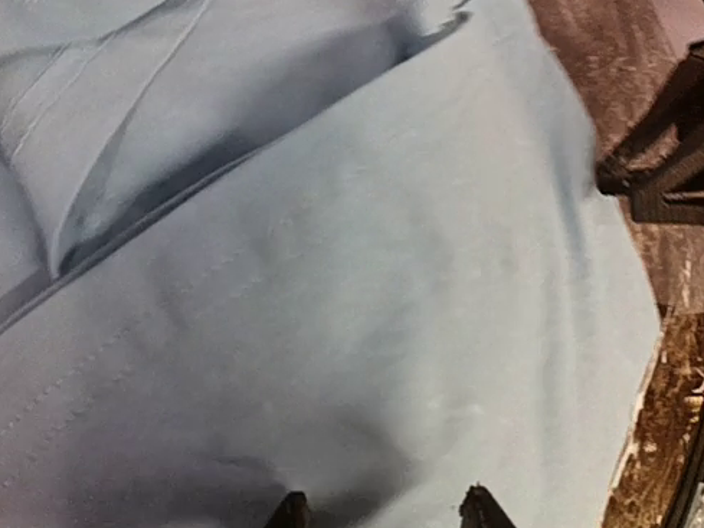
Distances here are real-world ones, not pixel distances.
| pixel [670, 199] ↔ pixel [511, 85] distance | 0.080 meters. |
| depth reading for pixel [615, 154] | 0.184 meters. |
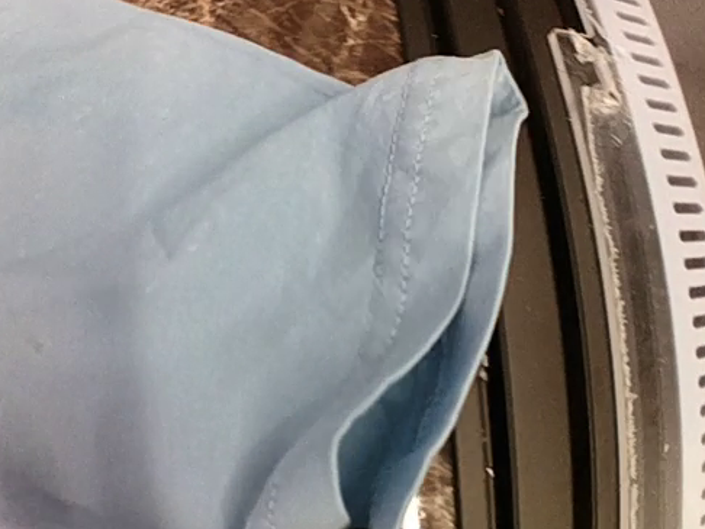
| pixel [361, 429] ↔ pixel [477, 302] distance | 0.041 meters. |
| depth reading for pixel [153, 155] | 0.123 meters. |
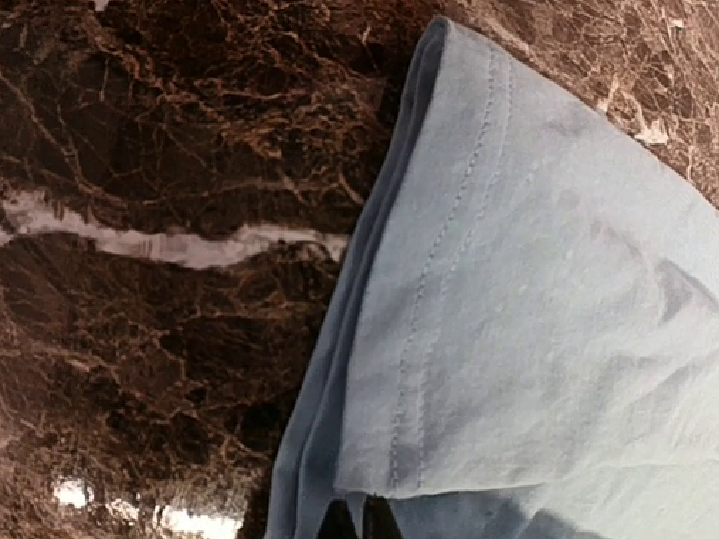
| pixel [193, 81] ↔ pixel [275, 91] distance | 0.019 meters. |
| depth reading for pixel [698, 88] | 0.156 meters. |
